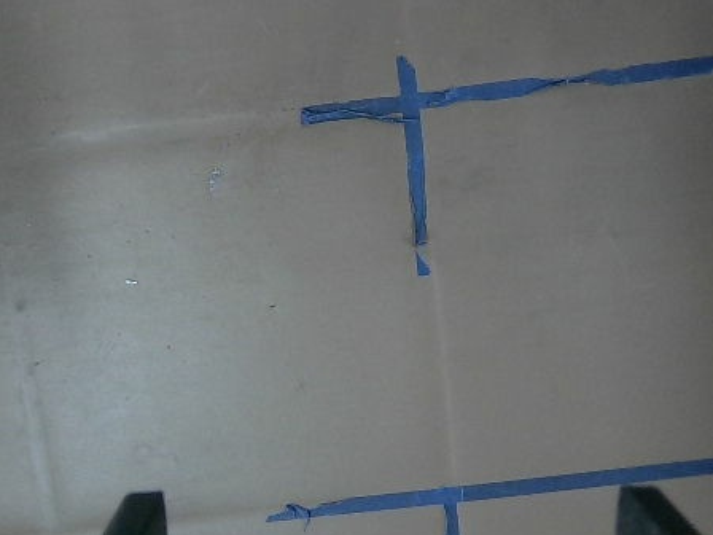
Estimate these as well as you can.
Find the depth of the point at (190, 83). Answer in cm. 42.2
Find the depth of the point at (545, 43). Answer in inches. 16.7
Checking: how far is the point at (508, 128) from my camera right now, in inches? 17.0
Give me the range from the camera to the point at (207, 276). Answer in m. 0.440
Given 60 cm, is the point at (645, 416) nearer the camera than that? yes
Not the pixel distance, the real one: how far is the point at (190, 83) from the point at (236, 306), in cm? 13.4
